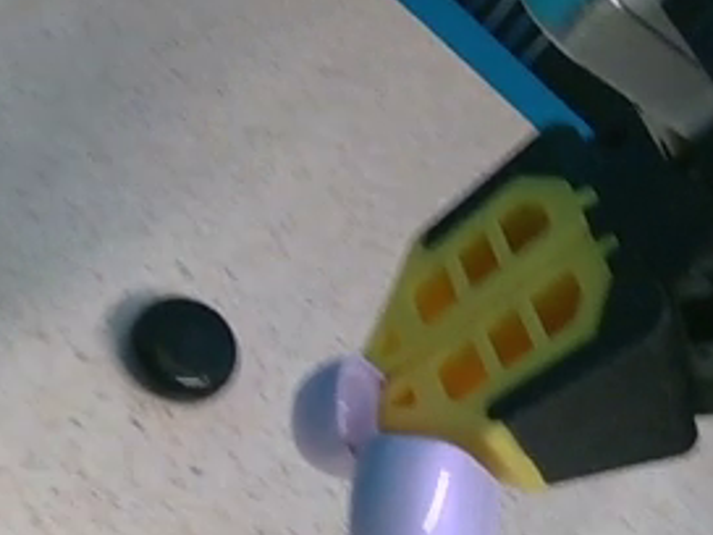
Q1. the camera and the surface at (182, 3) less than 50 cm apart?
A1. No

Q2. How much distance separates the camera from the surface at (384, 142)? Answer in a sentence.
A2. The distance from the camera to the surface at (384, 142) is 61.2 cm.

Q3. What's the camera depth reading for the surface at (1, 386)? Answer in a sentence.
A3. The distance from the camera to the surface at (1, 386) is 39.3 cm.

